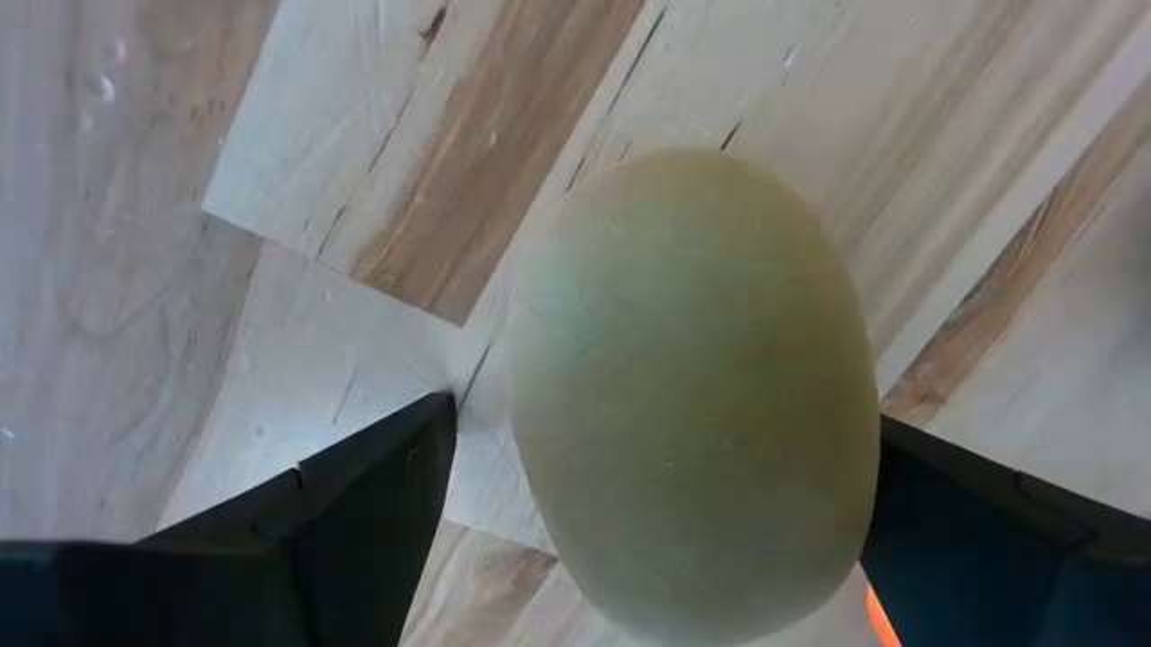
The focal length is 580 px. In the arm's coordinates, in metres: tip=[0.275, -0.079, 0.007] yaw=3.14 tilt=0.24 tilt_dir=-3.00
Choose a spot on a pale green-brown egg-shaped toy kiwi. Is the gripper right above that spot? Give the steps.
Pale green-brown egg-shaped toy kiwi: at (693, 389)
Going straight down, the gripper lands at: (632, 429)
Gap right in the picture: about -0.005 m (as if seen from straight overhead; perspective puts the point's pixel right of the landing spot)
Gap up in the picture: about 0.024 m
Picture right, in the arm's axes = (cos(yaw), sin(yaw)) = (cos(3.14), sin(3.14)) = (-1.000, 0.002)
Picture up, in the arm's axes = (-sin(yaw), cos(yaw)) = (-0.002, -1.000)
Move = gap right * picture right + gap up * picture up = -0.005 * (-1.000, 0.002) + 0.024 * (-0.002, -1.000) = (0.005, -0.024) m
New position = tip + move = (0.275, -0.079) + (0.005, -0.024) = (0.280, -0.103) m
Length of the move = sqrt(0.005^2 + (-0.024)^2) = 0.025 m
Lined up (within 0.02 m)? 0.025 >= 0.02, so no
